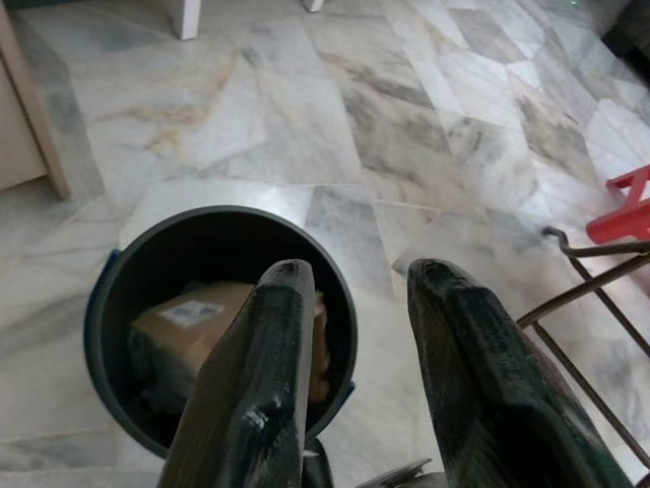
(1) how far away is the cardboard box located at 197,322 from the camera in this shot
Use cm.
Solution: around 50.3 centimeters
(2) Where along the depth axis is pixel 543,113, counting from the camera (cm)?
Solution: around 140.7 centimeters
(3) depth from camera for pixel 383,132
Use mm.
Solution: around 1051 millimeters
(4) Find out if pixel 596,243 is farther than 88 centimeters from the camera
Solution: yes
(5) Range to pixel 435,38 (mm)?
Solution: around 1294 millimeters
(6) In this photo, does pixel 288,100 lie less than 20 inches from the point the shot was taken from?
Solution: no
